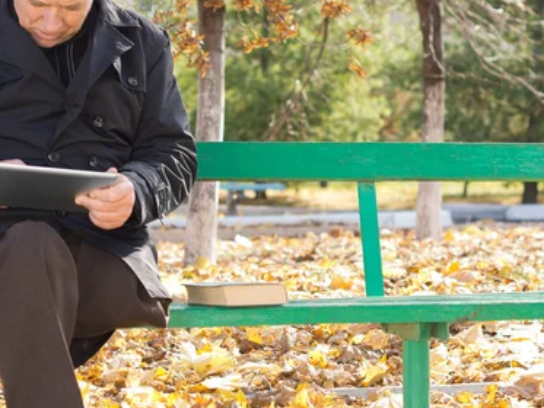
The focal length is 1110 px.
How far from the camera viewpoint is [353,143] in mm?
3835

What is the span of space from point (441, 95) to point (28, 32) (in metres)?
8.40

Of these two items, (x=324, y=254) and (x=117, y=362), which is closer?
(x=117, y=362)

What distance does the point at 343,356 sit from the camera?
14.4ft

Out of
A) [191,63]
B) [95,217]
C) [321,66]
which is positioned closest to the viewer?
[95,217]

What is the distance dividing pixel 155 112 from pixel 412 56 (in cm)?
1992

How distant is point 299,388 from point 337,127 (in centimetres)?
1782

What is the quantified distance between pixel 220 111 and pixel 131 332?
11.0 ft

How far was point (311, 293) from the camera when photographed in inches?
228

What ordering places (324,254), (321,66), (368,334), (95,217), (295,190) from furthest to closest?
(295,190) > (321,66) > (324,254) > (368,334) > (95,217)

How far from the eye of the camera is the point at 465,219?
740 inches

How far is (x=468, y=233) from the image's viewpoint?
37.2ft

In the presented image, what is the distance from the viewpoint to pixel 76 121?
3.21 meters

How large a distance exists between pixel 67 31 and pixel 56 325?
0.94m

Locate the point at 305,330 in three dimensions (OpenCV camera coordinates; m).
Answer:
(0.15, 0.55, 4.87)

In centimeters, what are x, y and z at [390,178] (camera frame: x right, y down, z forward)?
(42, -9, 390)

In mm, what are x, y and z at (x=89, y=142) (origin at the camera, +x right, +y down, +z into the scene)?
(-535, -182, 3239)

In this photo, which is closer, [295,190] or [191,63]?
[191,63]

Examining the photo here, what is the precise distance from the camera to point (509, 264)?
6838mm

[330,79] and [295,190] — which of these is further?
[295,190]

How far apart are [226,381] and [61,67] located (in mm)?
1319

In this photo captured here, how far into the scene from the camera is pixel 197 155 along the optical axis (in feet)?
12.3

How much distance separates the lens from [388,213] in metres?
16.3
